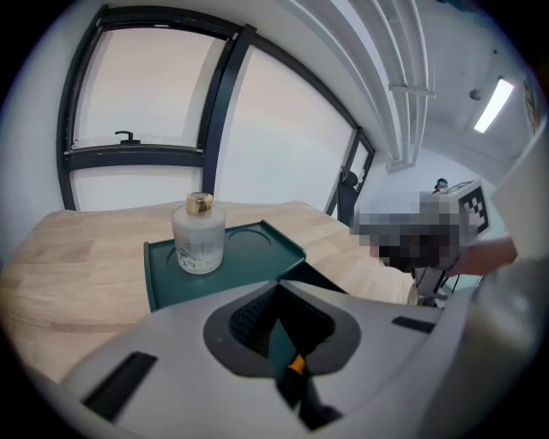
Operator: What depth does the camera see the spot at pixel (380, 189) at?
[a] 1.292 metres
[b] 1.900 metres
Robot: b
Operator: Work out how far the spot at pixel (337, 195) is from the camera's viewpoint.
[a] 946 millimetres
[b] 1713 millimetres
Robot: a
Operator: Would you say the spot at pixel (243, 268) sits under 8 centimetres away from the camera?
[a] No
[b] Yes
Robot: a
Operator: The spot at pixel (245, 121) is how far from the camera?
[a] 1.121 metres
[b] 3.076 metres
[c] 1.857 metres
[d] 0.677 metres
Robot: d
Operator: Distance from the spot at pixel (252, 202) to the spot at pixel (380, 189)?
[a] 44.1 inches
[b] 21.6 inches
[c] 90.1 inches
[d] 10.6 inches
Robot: c
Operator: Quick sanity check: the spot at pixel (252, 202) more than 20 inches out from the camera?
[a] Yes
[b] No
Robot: a
